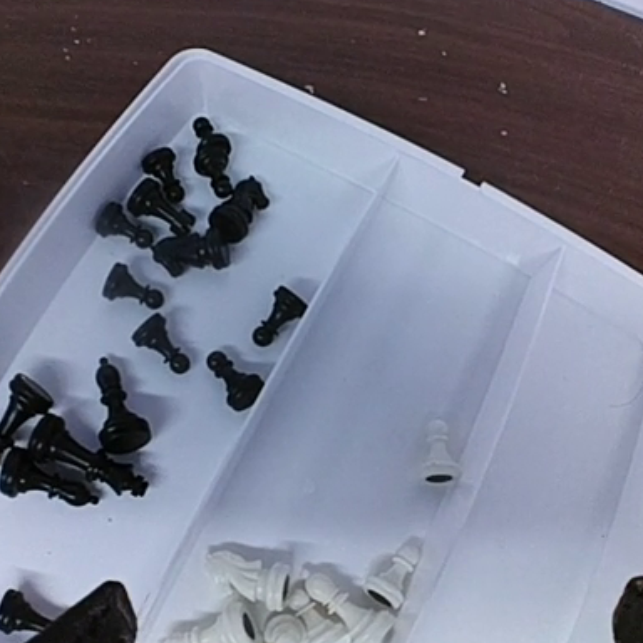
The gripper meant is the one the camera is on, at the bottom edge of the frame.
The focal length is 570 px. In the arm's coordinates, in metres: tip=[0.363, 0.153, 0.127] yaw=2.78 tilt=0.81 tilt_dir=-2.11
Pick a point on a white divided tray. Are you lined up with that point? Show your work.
White divided tray: pixel (612, 426)
Going straight down, the gripper lands at: (323, 580)
Offset right in the image: about 0.132 m
Offset up in the image: about 0.059 m
Image right, in the arm's axes = (cos(yaw), sin(yaw)) = (cos(2.78), sin(2.78)) = (-0.935, 0.354)
Image up, in the arm's axes = (-sin(yaw), cos(yaw)) = (-0.354, -0.935)
Move = offset right * image right + offset up * image up = 0.132 * (-0.935, 0.354) + 0.059 * (-0.354, -0.935) = (-0.144, -0.008) m
Goal = tip + move = (0.363, 0.153) + (-0.144, -0.008) = (0.219, 0.145) m
Distance to move = sqrt((-0.144)^2 + (-0.008)^2) = 0.144 m
Lined up (within 0.02 m)? 0.144 >= 0.02, so no
